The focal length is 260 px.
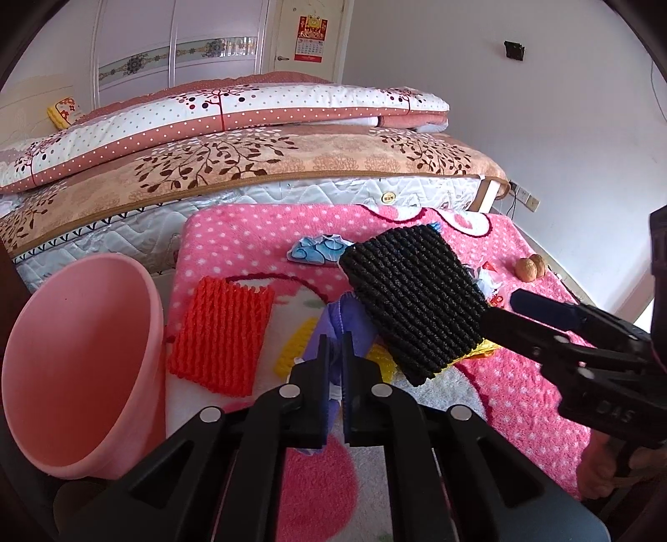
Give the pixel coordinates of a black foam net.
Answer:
[412,304]

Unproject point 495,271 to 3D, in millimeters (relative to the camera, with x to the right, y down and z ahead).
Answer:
(181, -4, 250)

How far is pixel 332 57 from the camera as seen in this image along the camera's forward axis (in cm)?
248.3

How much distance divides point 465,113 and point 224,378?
7.146 ft

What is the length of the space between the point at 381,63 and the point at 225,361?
10.100ft

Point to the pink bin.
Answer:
(75, 367)

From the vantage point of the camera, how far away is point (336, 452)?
5.35 inches

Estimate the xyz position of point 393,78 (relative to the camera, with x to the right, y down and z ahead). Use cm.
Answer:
(59.9, -201.0, 201.4)

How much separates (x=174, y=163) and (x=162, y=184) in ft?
0.259

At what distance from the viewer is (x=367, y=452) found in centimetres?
13.7

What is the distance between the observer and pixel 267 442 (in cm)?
5.5

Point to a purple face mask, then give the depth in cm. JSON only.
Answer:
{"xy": [333, 323], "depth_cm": 15.4}

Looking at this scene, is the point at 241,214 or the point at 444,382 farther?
the point at 241,214

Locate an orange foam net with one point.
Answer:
(222, 333)

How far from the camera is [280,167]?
46.4cm

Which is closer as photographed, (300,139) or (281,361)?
(281,361)

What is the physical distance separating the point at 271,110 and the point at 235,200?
310 mm

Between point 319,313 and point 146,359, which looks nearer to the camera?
point 146,359

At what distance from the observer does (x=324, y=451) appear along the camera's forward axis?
135 mm

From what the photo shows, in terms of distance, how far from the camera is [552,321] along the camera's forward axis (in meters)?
0.130

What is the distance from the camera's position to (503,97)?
1.160m
